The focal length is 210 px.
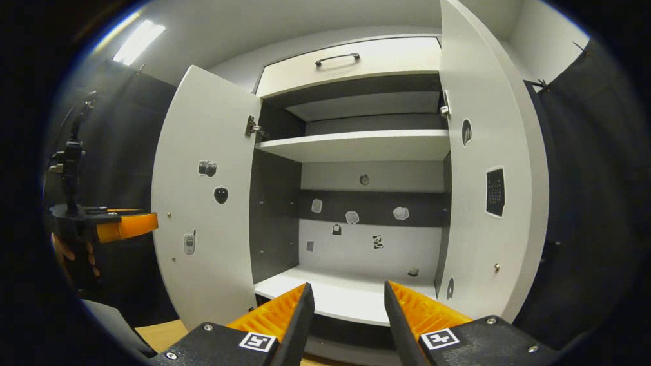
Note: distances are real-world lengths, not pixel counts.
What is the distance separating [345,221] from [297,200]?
0.592 feet

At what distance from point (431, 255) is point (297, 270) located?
451 mm

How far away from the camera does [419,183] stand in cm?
56.0

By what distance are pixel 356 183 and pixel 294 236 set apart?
0.965ft

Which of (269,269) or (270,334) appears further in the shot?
(269,269)

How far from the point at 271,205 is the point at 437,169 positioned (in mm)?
503

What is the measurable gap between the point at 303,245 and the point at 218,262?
328 mm

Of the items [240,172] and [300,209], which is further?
[300,209]

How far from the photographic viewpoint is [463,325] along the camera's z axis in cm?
5.6

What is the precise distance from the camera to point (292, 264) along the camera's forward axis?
66.6cm

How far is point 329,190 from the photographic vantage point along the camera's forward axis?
0.66 meters

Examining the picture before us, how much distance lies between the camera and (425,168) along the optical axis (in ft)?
1.81

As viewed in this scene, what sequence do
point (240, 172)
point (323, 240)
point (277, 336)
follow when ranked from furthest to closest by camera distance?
point (323, 240) > point (240, 172) > point (277, 336)

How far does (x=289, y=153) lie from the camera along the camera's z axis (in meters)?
0.55

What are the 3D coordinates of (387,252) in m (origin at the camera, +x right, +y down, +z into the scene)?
(0.188, 0.247, 0.585)

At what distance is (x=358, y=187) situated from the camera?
62.6 centimetres

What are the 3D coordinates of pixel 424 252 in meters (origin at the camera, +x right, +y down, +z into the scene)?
(0.299, 0.240, 0.543)

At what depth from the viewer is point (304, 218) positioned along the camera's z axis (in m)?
0.69

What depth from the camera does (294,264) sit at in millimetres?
677

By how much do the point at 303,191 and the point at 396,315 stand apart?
60.8 centimetres

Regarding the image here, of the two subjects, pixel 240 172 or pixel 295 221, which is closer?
pixel 240 172

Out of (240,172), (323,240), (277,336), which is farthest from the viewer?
(323,240)

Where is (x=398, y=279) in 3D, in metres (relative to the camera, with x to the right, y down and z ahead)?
(0.231, 0.360, 0.574)
